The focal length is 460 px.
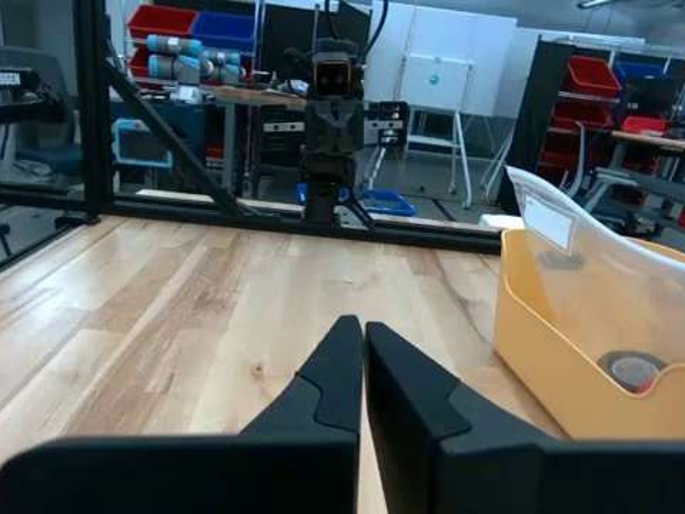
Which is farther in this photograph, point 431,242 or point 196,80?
point 196,80

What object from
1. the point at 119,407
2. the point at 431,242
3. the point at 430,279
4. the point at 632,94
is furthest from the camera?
the point at 632,94

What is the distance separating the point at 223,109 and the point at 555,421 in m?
2.64

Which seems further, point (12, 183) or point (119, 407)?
point (12, 183)

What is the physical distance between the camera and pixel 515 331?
0.42 metres

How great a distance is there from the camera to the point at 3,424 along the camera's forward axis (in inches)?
11.80

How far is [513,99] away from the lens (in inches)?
188.48

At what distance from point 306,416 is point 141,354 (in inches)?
14.89

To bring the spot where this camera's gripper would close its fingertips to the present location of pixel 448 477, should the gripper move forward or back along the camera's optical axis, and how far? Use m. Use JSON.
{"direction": "back", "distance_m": 0.053}

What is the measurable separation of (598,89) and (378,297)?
4282 mm

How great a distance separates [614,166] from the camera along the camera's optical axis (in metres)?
3.67

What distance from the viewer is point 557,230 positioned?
329mm

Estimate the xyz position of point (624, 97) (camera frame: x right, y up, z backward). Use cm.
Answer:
(230.0, 130.1, -386.1)

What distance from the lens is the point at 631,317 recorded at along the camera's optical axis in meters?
0.34

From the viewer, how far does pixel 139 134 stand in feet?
7.67

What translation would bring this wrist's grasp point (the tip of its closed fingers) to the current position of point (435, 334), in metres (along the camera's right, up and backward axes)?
(0.094, -0.064, -0.387)

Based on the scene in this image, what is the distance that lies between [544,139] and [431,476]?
460.6 centimetres

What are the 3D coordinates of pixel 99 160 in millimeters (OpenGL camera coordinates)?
(-378, 149, -696)

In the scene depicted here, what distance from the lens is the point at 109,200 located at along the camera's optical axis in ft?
2.38

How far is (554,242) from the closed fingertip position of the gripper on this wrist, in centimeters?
27.5

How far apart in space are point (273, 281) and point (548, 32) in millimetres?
5017

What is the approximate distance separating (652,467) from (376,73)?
4950 millimetres

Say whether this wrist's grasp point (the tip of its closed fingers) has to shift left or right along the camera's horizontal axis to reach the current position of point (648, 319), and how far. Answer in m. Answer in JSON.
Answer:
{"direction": "right", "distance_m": 0.202}

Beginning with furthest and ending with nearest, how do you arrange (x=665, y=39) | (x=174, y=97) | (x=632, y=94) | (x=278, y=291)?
1. (x=665, y=39)
2. (x=632, y=94)
3. (x=174, y=97)
4. (x=278, y=291)

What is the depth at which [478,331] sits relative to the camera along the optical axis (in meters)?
0.51

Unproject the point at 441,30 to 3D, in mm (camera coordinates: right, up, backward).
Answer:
(949, 2178, -4483)
